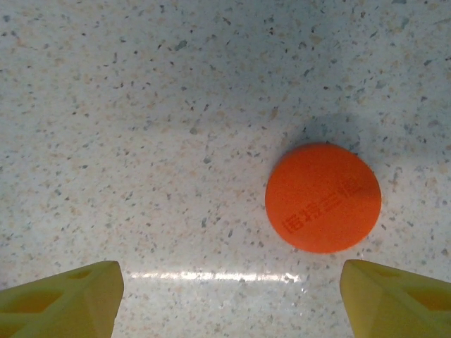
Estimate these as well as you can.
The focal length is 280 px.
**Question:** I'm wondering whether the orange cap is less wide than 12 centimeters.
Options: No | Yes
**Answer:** Yes

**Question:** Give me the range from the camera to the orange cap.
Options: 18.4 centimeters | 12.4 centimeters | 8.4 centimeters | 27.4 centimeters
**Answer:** 12.4 centimeters

